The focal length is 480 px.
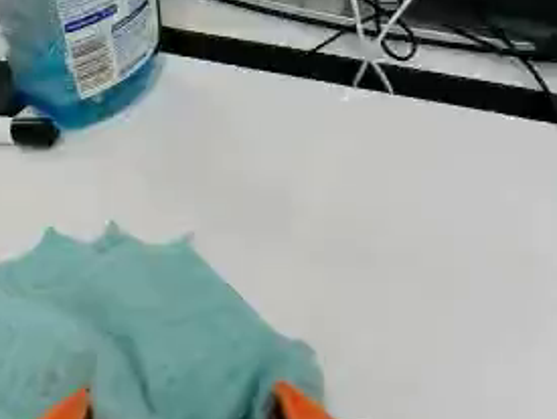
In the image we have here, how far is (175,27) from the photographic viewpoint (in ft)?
1.379

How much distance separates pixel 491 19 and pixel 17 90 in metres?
0.356

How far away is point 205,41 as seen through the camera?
0.417 meters

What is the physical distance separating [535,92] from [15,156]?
1.185 feet

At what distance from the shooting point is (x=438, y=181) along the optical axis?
0.332 m

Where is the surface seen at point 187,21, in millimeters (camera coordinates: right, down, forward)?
(-77, -150, 428)

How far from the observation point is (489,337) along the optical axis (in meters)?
0.254

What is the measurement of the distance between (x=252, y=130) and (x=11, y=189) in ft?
0.530

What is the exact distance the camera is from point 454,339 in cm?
25.0

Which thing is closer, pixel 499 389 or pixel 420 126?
pixel 499 389

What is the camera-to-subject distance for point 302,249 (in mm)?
277

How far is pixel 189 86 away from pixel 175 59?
1.45 inches

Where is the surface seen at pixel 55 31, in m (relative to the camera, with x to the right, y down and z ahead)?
(-0.127, -0.101, 0.284)

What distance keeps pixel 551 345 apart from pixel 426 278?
65mm

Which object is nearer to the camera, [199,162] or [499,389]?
[499,389]

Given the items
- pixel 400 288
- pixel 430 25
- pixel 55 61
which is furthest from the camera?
pixel 430 25

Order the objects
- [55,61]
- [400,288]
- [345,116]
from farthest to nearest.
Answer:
[345,116], [55,61], [400,288]

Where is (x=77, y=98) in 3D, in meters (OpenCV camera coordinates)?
(-0.128, -0.071, 0.313)

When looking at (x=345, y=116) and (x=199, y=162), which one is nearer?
(x=199, y=162)

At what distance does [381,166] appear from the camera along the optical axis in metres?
0.336

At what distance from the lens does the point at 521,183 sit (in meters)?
0.340

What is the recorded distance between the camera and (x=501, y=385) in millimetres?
235

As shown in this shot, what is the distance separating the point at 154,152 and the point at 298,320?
0.150m
